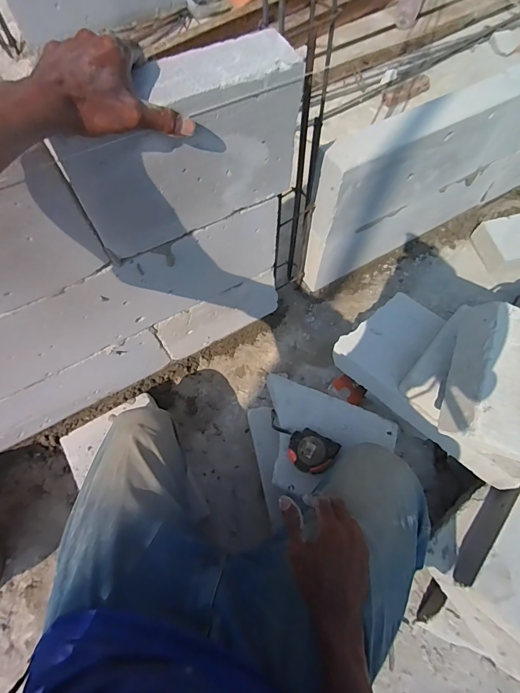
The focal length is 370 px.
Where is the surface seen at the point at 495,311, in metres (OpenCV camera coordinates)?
(0.326, -0.049, 0.510)

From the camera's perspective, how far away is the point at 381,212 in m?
0.821

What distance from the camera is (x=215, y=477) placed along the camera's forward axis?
32.79 inches

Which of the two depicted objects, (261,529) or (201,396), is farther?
(201,396)

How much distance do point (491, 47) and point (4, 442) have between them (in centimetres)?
204.2

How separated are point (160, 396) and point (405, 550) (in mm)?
601

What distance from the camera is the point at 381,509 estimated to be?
21.44 inches

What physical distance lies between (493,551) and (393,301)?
45.4 cm

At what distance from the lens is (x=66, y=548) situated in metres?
0.538

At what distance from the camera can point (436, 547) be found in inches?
25.53

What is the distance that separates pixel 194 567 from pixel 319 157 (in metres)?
0.692

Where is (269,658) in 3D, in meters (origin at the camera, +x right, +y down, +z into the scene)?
(0.011, 0.369, 0.453)

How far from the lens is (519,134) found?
2.794 ft

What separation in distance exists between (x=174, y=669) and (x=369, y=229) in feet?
2.764

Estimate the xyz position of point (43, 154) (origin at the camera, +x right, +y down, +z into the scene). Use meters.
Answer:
(-0.214, -0.191, 0.369)

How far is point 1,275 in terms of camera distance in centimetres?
45.7

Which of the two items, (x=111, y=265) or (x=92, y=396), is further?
(x=92, y=396)

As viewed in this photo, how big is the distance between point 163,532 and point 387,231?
80.1 cm

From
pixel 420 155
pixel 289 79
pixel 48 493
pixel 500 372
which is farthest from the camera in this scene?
pixel 48 493

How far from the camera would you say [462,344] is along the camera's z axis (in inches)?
21.63

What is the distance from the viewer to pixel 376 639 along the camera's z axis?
46.3cm

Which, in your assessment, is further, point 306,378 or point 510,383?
point 306,378

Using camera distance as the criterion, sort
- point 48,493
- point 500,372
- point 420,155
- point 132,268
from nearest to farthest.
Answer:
point 500,372 < point 132,268 < point 420,155 < point 48,493
